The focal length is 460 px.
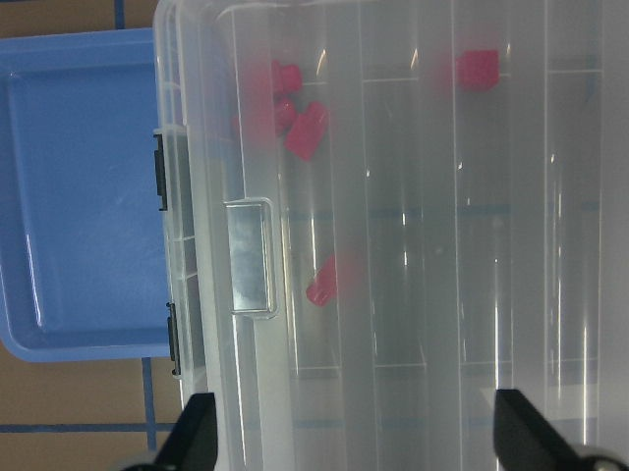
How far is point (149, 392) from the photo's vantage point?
0.504 metres

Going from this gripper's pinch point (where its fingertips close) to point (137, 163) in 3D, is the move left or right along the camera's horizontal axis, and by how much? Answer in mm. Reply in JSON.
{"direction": "left", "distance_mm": 200}

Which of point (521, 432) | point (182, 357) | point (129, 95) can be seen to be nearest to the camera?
point (521, 432)

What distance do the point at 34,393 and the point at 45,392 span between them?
13 millimetres

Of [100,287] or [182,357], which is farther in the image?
[100,287]

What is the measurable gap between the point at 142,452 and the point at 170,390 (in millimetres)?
73

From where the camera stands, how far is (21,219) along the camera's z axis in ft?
1.582

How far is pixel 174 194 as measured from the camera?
0.880 ft

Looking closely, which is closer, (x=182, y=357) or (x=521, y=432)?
(x=521, y=432)

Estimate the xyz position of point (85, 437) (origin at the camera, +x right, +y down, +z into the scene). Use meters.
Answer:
(-0.262, 0.227, 0.515)

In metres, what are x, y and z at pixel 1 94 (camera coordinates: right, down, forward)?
(-0.322, -0.146, 0.463)

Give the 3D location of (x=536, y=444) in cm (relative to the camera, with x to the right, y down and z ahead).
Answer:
(5.6, 5.3, 11.6)

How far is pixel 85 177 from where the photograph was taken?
0.478 meters

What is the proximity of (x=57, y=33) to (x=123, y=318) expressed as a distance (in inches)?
11.87

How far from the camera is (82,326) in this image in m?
0.499

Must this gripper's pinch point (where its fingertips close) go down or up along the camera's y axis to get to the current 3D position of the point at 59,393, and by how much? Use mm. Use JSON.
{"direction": "down", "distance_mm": 118}

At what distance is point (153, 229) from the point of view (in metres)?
0.482

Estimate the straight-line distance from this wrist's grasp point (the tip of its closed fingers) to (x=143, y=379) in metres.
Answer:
0.411

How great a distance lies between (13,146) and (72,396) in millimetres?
279

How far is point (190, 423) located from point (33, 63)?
47.1cm

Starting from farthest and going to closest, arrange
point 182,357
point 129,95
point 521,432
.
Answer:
point 129,95, point 182,357, point 521,432

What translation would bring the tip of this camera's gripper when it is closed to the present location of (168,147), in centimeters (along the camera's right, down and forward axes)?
(-9.9, -11.0, 10.5)

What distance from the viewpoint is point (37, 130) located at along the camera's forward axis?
0.473 m

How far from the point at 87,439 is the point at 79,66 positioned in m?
0.407

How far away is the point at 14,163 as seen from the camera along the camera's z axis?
1.560ft

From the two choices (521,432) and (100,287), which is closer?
(521,432)

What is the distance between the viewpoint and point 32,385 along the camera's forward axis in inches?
20.01
